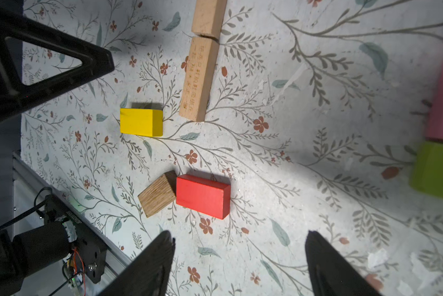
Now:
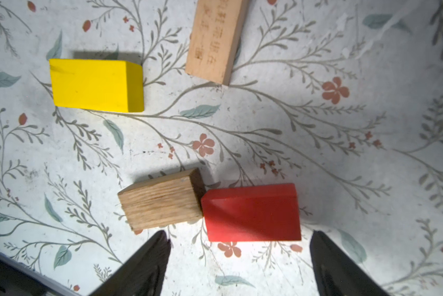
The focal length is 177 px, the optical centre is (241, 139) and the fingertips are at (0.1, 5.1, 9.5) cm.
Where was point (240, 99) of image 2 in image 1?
[210, 129]
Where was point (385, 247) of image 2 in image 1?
[301, 235]
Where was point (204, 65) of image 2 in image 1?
[187, 111]
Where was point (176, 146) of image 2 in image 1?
[177, 157]
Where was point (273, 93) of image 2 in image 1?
[227, 125]
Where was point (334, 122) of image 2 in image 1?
[261, 144]
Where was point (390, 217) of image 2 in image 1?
[301, 212]
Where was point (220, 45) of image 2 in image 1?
[194, 101]
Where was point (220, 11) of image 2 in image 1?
[194, 84]
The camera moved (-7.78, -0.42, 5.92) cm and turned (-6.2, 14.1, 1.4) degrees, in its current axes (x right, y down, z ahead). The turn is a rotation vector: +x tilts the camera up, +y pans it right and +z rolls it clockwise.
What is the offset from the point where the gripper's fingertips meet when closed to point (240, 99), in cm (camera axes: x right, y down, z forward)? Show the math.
In image 1: (210, 129)
Lens distortion: small
With the camera's turn undone = (210, 129) rotated by (6.2, -14.1, -1.4) degrees = (161, 109)
Parallax in x = 161 - 240 = -79 px
Pixels from centre = 161 - 241 = -80 px
Depth = (focal length * move right - pixels from centre * move ahead) / parallax = (177 * (-7.78) - (-80) * 5.92) / (-79) = (-1377.06 - (-473.6)) / (-79) = -903.46 / (-79) = 11.4 cm
Right of the camera = (x - centre x) * depth / focal length = (240 - 241) * 11.4 / 177 = -0.1 cm
Down from the camera = (y - centre y) * depth / focal length = (99 - 139) * 11.4 / 177 = -2.6 cm
Offset = (right, down, depth) - fingertips = (-0.1, -2.6, 11.4) - (0.1, 5.1, 9.5) = (-0.2, -7.7, 1.9) cm
Would the fingertips close on that exact spot? no
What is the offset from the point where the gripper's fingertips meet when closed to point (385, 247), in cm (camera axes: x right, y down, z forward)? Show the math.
In image 1: (301, 235)
Lens distortion: small
With the camera's turn undone = (301, 235) rotated by (6.2, -14.1, -1.4) degrees = (255, 207)
Parallax in x = 255 - 385 = -130 px
Pixels from centre = 255 - 241 = 14 px
Depth = (focal length * move right - pixels from centre * move ahead) / parallax = (177 * (-7.78) - 14 * 5.92) / (-130) = (-1377.06 - 82.88) / (-130) = -1459.94 / (-130) = 11.2 cm
Right of the camera: about 9.2 cm
Down from the camera: about 6.4 cm
Offset = (right, down, depth) - fingertips = (9.2, 6.4, 11.2) - (0.1, 5.1, 9.5) = (9.1, 1.3, 1.7) cm
Would the fingertips close on that exact spot? no
